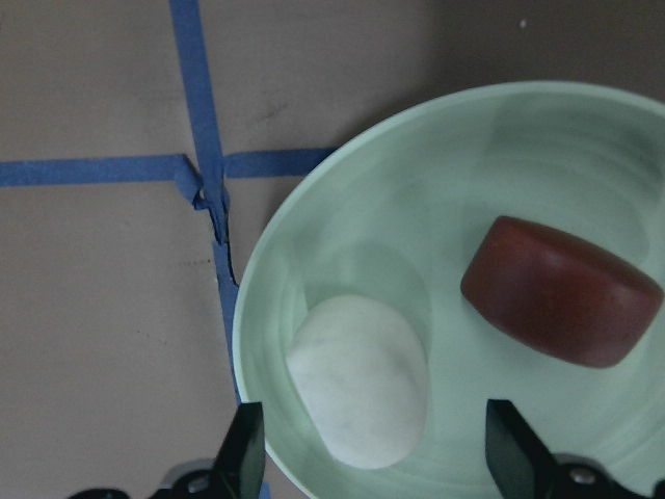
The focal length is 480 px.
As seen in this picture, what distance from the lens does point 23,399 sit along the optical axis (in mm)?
232

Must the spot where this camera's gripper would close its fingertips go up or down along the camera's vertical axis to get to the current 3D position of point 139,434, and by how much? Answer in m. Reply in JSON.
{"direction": "down", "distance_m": 0.032}

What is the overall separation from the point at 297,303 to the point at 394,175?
0.209 ft

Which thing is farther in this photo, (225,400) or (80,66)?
(225,400)

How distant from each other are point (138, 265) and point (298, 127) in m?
0.089

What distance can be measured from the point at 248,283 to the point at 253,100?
6.5 cm

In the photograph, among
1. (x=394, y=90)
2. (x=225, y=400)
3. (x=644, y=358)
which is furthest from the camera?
(x=225, y=400)

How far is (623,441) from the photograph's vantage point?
204 millimetres

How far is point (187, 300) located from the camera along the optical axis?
0.205 meters

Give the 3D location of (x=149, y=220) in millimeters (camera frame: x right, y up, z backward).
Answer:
(-74, 12, -192)

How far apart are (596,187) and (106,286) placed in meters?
0.196

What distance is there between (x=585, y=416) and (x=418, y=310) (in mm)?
89

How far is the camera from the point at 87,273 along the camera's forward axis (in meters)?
0.203

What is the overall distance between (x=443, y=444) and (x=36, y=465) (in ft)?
0.676

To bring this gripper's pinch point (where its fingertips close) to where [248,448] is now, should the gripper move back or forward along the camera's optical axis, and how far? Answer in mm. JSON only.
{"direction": "back", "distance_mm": 36}

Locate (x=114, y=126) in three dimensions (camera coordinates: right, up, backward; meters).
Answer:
(-0.082, 0.047, -0.179)

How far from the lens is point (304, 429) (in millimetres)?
206

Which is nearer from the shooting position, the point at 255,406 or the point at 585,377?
the point at 255,406

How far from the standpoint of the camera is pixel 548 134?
15.9 cm

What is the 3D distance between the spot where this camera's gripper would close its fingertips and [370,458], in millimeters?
23

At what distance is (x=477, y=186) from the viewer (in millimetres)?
174

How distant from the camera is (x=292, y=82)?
169 millimetres

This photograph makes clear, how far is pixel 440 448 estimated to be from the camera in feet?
0.717

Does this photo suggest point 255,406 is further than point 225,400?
No

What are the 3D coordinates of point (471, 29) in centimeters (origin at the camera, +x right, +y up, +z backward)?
(4.5, 7.3, -15.9)

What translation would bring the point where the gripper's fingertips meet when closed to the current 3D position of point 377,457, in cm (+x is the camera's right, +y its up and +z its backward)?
(0.3, -1.7, -1.4)

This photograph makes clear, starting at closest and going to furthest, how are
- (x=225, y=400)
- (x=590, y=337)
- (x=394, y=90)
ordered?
(x=590, y=337), (x=394, y=90), (x=225, y=400)
